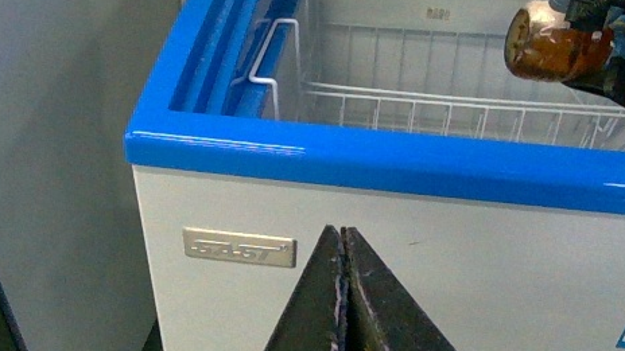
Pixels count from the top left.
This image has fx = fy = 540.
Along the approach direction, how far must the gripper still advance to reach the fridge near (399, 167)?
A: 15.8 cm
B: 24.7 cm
A: 15.8 cm
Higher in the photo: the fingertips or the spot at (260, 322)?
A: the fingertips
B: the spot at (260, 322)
A: the fingertips
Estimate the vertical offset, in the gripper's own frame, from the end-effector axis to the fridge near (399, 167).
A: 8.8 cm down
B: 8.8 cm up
A: 8.8 cm down
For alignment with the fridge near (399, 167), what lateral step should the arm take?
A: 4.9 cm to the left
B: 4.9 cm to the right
B: 4.9 cm to the right
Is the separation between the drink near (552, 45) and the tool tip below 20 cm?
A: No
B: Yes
A: No
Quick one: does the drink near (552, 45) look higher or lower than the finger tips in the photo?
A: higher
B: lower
A: higher
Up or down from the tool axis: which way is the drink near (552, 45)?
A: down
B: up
A: down
